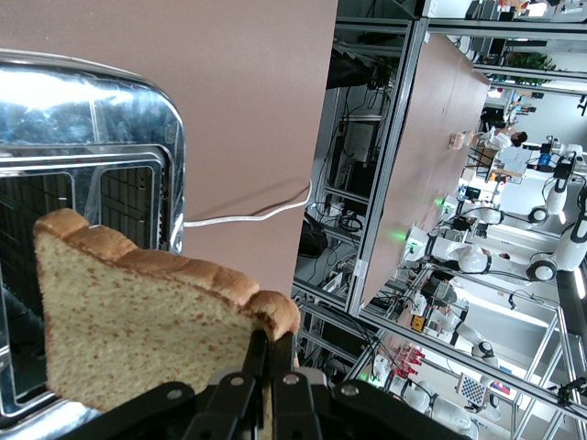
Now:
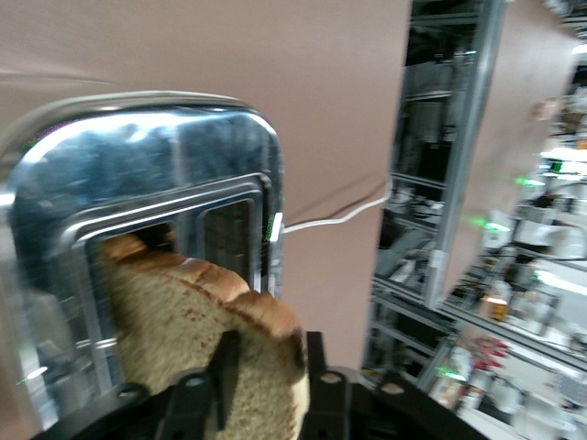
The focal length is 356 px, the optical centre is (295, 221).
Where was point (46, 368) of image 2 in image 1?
out of view
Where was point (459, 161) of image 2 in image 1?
[381, 178]
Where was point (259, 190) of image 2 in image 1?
[159, 161]
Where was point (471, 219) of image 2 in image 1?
[392, 233]
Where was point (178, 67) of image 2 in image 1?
[100, 51]
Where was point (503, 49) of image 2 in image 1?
[420, 81]
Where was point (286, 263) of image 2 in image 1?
[205, 255]
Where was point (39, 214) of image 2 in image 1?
out of view
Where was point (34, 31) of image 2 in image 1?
out of view
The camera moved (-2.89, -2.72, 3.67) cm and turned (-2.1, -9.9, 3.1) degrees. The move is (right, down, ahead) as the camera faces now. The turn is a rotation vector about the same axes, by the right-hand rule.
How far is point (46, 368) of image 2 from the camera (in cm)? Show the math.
Match in image 1: out of view, so can't triangulate
Depth by eye ≈ 14.7 cm
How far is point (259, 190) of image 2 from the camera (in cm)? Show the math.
Match in image 1: (159, 161)
Lens distortion: small
With the camera's turn undone = (159, 161) rotated by (2.1, 9.9, -3.1) degrees = (222, 156)
Shift in x = 222 - 259 = -37 px
Pixels from centre = 222 - 295 = -73 px
Depth = (focal length × move right - pixels from centre × move ahead) / shift = (356 × (-2.89) - (-73) × 3.67) / (-37) = (-1028.84 - (-267.91)) / (-37) = -760.93 / (-37) = 20.6 cm
